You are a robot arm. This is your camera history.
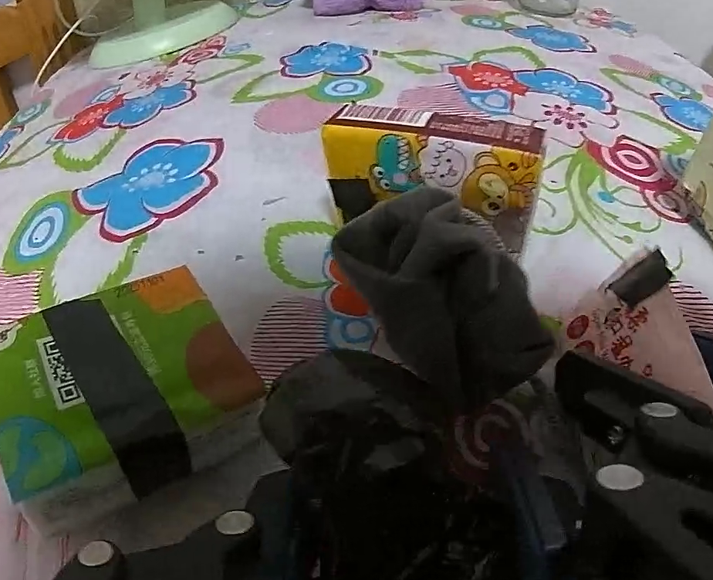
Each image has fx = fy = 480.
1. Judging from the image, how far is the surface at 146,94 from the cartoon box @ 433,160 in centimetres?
Approximately 28.1 cm
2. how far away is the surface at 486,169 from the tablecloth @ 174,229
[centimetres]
Approximately 13.4 cm
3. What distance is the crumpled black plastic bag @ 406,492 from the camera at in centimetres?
Approximately 7.7 cm
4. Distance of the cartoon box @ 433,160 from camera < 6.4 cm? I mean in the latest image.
No
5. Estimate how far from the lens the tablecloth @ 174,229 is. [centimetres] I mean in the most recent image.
Approximately 19.8 cm
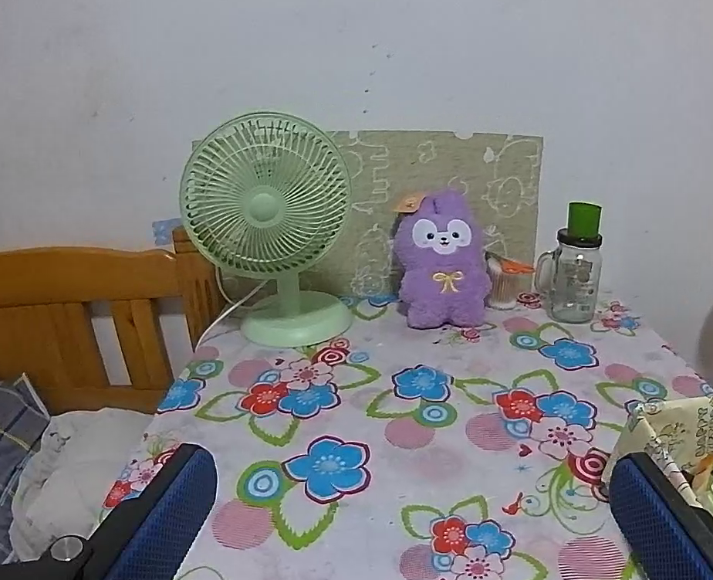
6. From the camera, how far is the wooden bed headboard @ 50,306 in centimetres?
Approximately 81.7 cm
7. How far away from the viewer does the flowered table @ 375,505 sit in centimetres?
Approximately 38.3 cm
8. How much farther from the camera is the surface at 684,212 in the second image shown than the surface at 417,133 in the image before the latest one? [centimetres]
61.7 cm
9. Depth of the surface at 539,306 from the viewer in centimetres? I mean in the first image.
Approximately 15.6 cm
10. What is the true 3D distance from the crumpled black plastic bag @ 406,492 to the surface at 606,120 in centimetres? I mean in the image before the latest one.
Approximately 27.0 cm
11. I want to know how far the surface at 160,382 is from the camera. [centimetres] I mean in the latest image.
Approximately 88.0 cm
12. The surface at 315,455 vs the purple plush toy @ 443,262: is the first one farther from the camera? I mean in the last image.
No
